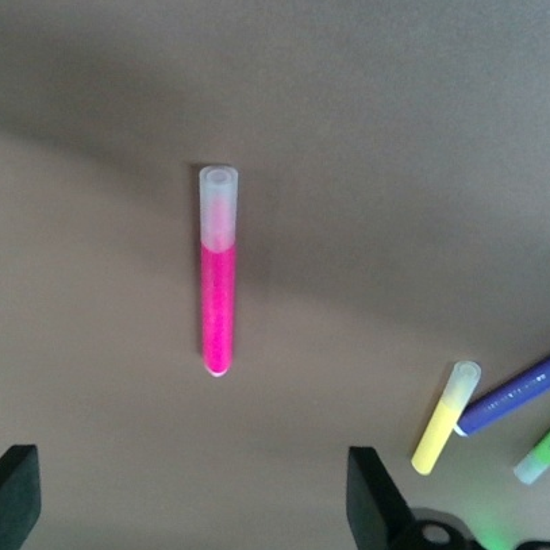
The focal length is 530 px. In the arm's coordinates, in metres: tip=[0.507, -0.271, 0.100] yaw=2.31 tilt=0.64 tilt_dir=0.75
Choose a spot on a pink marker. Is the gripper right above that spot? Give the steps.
Pink marker: at (218, 277)
Going straight down, the gripper lands at: (198, 266)
Gap right in the image ≈ 0.008 m
Gap up in the image ≈ -0.005 m
Image right, in the arm's axes = (cos(yaw), sin(yaw)) = (cos(2.31), sin(2.31)) = (-0.674, 0.739)
Image up, in the arm's axes = (-sin(yaw), cos(yaw)) = (-0.739, -0.674)
Move = gap right × image right + gap up × image up = 0.008 × (-0.674, 0.739) + (-0.005) × (-0.739, -0.674) = (-0.002, 0.009) m
Goal = tip + move = (0.507, -0.271) + (-0.002, 0.009) = (0.505, -0.262) m
Length of the move = √((-0.002)² + 0.009²) = 0.009 m
Lined up (within 0.02 m)? 0.009 < 0.02, so yes
